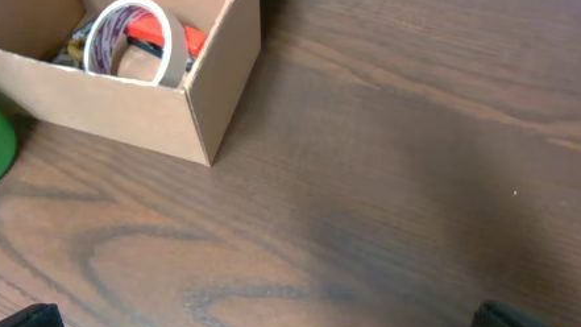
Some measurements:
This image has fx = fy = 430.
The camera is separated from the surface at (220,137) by 0.352 m.
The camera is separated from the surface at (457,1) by 0.441 m.
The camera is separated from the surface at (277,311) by 0.292 m.
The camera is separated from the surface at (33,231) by 0.314 m.
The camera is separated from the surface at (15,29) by 0.338 m.
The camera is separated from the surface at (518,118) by 0.374 m.
